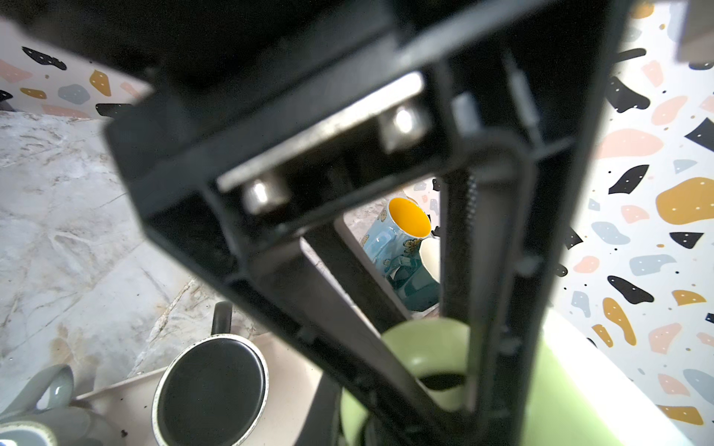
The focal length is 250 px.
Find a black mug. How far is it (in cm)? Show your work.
Location: (212, 391)
Opposite edges: (175, 358), (257, 421)
Size in the image = √((257 − 175)² + (421 − 358)²) = 103 px
Actual size ≈ 7.9 cm
Depth = focal length × actual size / size in the image = 250 × 7.9 / 103 = 19.2 cm
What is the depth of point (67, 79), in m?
0.42
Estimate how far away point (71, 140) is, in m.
0.38
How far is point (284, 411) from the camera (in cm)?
28.2
